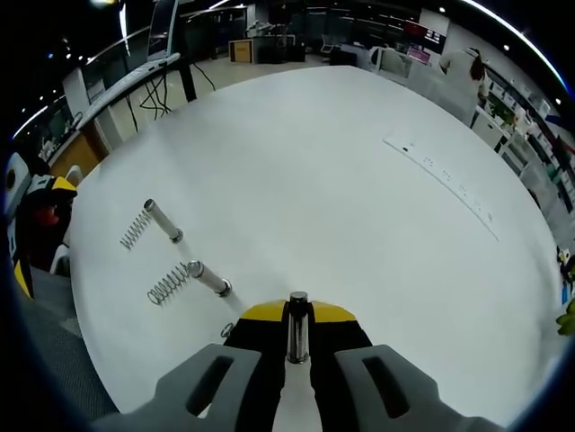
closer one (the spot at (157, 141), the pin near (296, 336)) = pin near (296, 336)
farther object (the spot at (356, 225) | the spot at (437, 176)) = spot at (437, 176)
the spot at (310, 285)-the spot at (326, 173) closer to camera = spot at (310, 285)
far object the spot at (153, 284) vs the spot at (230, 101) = spot at (230, 101)
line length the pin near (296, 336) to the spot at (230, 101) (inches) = 18.2
